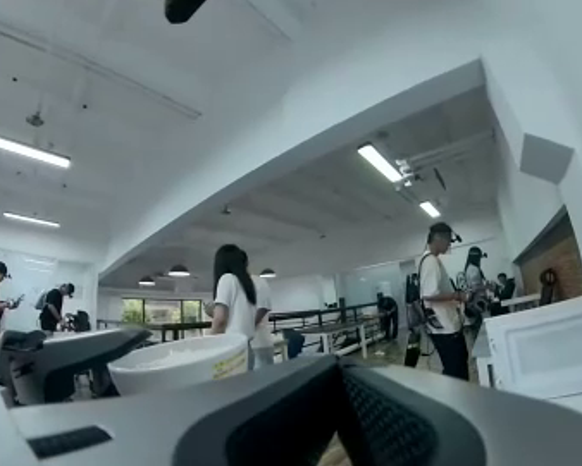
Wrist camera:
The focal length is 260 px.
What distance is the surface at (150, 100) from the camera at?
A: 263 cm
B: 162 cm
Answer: A
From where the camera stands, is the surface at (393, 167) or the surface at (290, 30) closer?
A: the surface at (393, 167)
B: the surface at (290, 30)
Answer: B
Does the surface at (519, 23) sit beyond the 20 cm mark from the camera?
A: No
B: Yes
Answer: B
